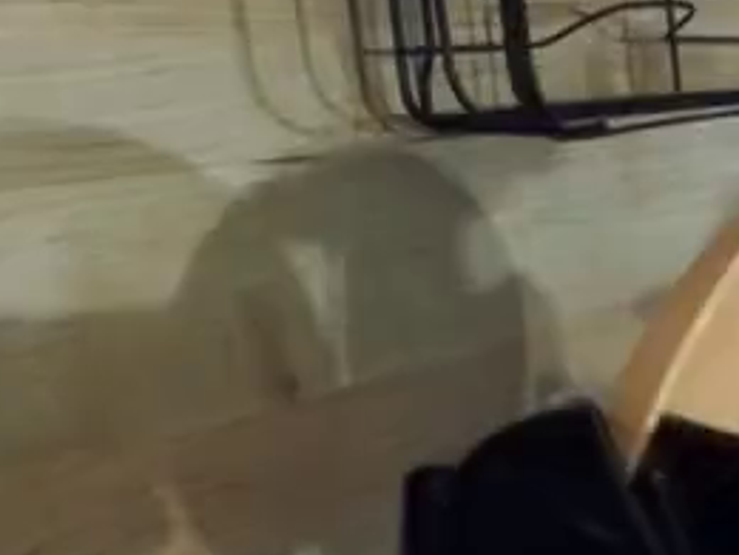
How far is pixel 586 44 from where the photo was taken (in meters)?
0.503

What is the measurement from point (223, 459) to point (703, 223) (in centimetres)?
31.7

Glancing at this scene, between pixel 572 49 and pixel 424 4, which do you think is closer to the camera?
pixel 424 4

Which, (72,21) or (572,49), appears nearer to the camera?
(72,21)

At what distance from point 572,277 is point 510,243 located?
4.6cm

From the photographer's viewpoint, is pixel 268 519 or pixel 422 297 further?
pixel 422 297

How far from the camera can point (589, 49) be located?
1.654ft

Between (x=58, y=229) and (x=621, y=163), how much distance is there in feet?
0.961

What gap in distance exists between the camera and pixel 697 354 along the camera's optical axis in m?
0.213

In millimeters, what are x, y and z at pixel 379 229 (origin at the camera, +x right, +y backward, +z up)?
(4, -422, 19)

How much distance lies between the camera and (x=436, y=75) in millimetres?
441

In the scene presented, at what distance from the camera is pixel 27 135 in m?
0.332

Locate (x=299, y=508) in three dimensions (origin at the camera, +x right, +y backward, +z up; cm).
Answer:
(-2.7, -39.5, -8.9)

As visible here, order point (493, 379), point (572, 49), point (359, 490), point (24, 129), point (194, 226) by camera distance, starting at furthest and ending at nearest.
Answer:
point (572, 49)
point (493, 379)
point (359, 490)
point (194, 226)
point (24, 129)

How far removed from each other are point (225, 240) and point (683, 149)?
0.285 metres

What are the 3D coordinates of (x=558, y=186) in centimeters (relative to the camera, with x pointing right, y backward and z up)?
(8.9, -48.9, 4.2)

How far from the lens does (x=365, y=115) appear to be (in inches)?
16.43

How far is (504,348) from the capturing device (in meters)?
0.467

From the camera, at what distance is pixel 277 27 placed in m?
0.392

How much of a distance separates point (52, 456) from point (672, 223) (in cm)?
34.7

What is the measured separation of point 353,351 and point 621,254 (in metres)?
0.175

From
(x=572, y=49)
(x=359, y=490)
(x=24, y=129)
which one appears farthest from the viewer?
(x=572, y=49)

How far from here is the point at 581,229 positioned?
49.9cm
